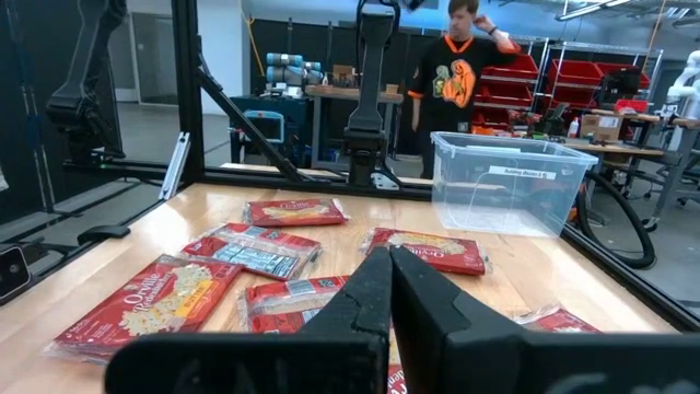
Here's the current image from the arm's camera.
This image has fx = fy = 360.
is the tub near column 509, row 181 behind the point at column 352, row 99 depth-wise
No

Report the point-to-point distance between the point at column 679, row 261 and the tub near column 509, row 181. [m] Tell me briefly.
Around 3.09 m.

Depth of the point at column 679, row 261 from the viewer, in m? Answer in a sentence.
The depth is 2.64 m.

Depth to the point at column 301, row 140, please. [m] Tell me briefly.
Roughly 2.80 m.

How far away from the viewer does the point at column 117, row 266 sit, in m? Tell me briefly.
Maybe 0.43 m.

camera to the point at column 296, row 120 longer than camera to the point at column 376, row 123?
Yes

